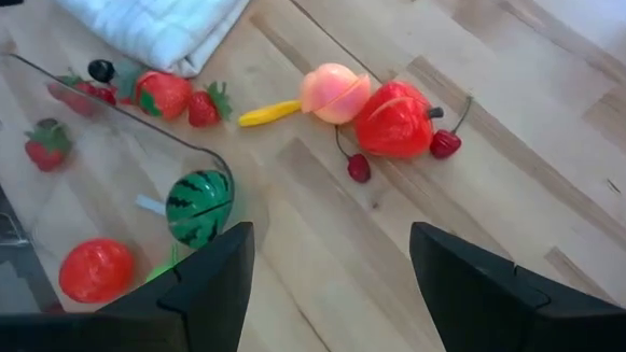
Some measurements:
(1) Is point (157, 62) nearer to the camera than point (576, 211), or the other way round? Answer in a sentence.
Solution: Between point (576, 211) and point (157, 62), the lens is nearest to point (576, 211).
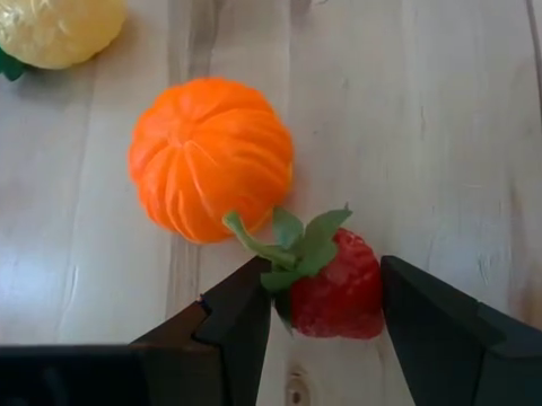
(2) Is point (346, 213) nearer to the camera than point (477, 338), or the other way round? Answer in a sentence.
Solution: Between point (477, 338) and point (346, 213), the lens is nearest to point (477, 338).
